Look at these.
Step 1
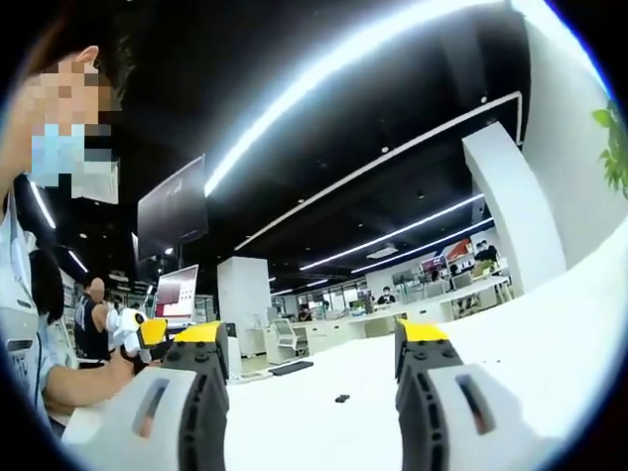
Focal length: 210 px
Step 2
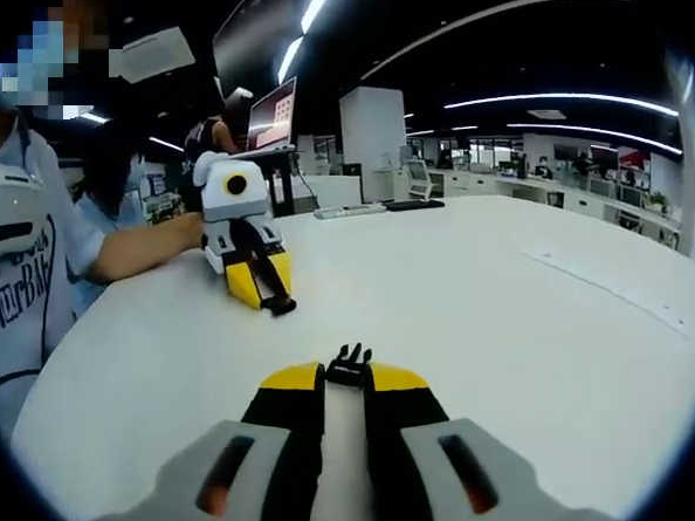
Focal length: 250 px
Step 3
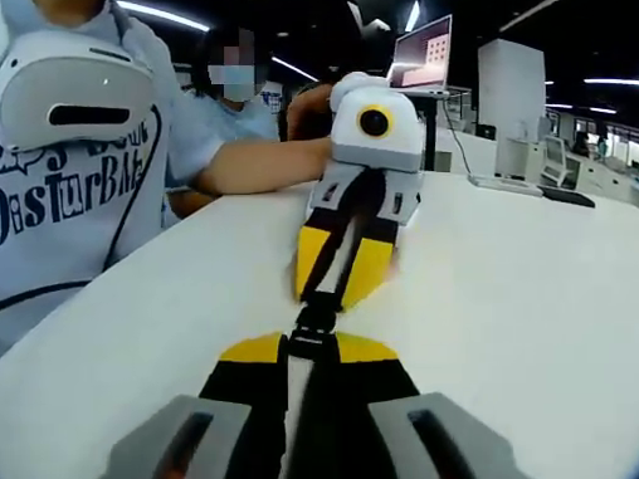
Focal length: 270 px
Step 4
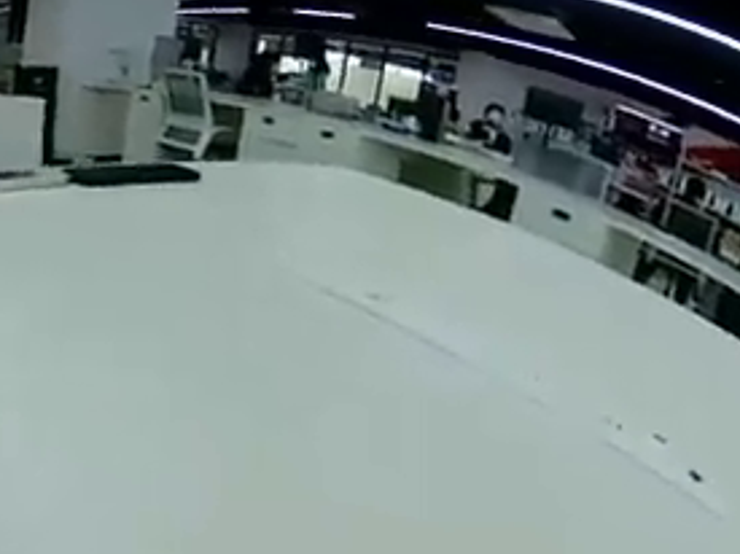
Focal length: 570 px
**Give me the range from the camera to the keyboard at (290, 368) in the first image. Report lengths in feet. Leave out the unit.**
2.0

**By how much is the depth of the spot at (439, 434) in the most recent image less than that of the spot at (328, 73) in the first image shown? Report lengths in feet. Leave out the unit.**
3.7

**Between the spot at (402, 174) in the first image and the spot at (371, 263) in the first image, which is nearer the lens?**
spot at (402, 174) in the first image

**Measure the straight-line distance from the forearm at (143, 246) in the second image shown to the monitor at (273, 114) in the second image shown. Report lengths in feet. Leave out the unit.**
2.2

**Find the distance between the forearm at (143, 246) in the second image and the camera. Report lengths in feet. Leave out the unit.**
0.9

